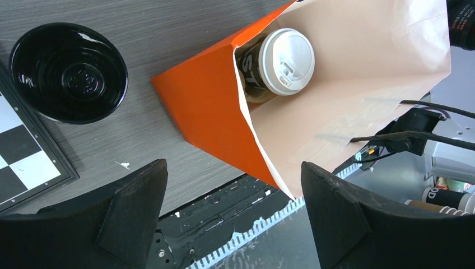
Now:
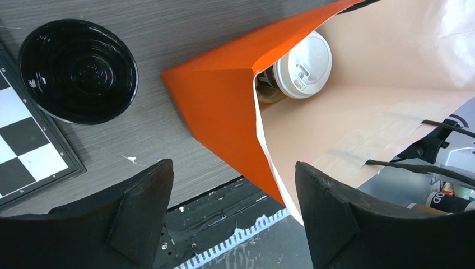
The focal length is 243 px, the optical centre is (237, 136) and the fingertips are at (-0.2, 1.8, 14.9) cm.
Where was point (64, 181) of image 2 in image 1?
[56, 189]
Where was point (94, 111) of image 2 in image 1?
[85, 112]
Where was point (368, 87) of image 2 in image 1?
[351, 80]
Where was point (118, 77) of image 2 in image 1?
[109, 82]
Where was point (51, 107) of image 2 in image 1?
[43, 109]
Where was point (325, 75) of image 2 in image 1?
[309, 71]
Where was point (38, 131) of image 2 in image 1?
[29, 139]
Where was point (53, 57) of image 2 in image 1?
[44, 63]
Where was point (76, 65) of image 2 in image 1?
[67, 72]
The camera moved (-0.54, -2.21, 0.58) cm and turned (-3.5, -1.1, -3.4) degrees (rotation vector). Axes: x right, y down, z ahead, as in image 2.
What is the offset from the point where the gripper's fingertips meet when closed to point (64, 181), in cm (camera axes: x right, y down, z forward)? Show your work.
Same point in image 1: (56, 189)
Lens distortion: small
Corrected for the turn = (56, 189) rotated by (3.5, 1.1, 3.4) degrees = (63, 163)
Parallax in y = 163 - 181 = -18 px
Pixels from centre = 163 - 136 = 27 px
Depth = (focal length * move down - pixels from centre * move ahead) / parallax = (243 * (-2.21) - 27 * 0.58) / (-18) = (-537.03 - 15.66) / (-18) = -552.69 / (-18) = 30.7 cm
Right of the camera ≈ -22.2 cm
Down from the camera ≈ 5.9 cm
Offset = (right, down, depth) - fingertips = (-22.2, 5.9, 30.7) - (-0.2, 1.8, 14.9) = (-22.0, 4.1, 15.8) cm
Between the fingers? no
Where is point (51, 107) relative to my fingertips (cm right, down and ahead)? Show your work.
Same point in image 1: (43, 109)
Lens distortion: small
Corrected for the turn = (43, 109) rotated by (3.5, 1.1, 3.4) degrees = (51, 83)
Parallax in y = 83 - 107 = -24 px
Pixels from centre = 83 - 136 = -53 px
Depth = (focal length * move down - pixels from centre * move ahead) / parallax = (243 * (-2.21) - (-53) * 0.58) / (-24) = (-537.03 - (-30.74)) / (-24) = -506.29 / (-24) = 21.1 cm
Right of the camera ≈ -16.4 cm
Down from the camera ≈ -2.5 cm
Offset = (right, down, depth) - fingertips = (-16.4, -2.5, 21.1) - (-0.2, 1.8, 14.9) = (-16.2, -4.3, 6.2) cm
Between the fingers? no
